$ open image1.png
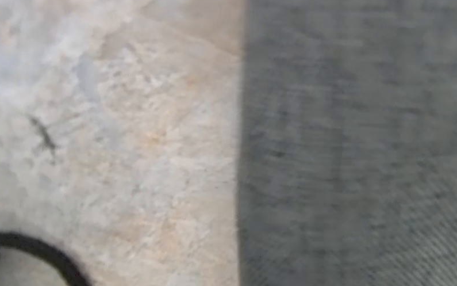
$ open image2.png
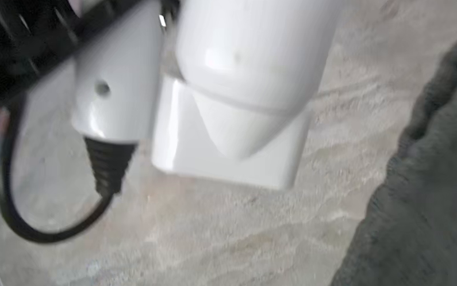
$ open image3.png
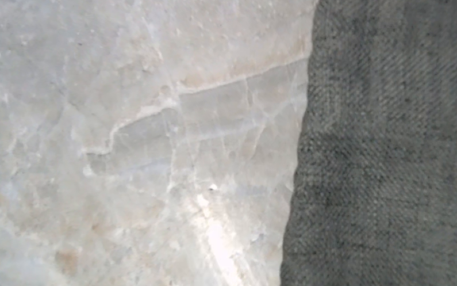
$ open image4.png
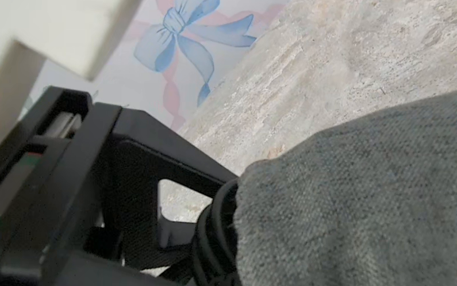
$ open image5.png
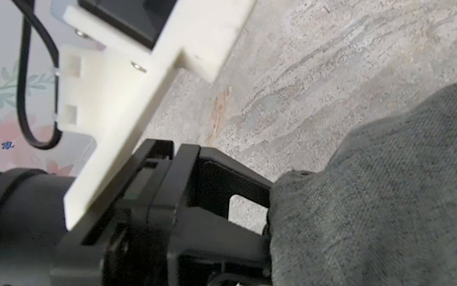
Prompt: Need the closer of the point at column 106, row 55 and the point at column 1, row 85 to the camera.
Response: The point at column 106, row 55 is nearer the lens.

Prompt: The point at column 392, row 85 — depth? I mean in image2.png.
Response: Approximately 33.9 centimetres.

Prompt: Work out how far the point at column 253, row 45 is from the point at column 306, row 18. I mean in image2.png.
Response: About 1.8 centimetres, straight-line.

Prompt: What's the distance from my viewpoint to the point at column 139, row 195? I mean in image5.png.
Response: Maybe 15.0 centimetres.

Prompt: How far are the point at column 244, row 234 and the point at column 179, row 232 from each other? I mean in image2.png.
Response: Best guess: 6.8 centimetres.

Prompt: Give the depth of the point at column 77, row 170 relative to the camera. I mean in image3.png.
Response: Somewhere near 13.7 centimetres.

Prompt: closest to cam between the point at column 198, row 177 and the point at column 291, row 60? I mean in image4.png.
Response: Looks like the point at column 198, row 177.

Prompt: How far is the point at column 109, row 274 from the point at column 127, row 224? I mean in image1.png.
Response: My estimate is 1.2 centimetres.

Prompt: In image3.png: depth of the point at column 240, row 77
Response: Depth: 12.0 centimetres.

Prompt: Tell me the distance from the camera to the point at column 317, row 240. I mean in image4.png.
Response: I'd estimate 9.4 centimetres.

